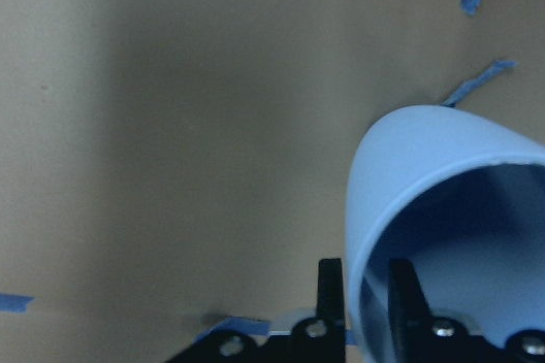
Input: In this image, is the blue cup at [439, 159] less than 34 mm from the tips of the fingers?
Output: no
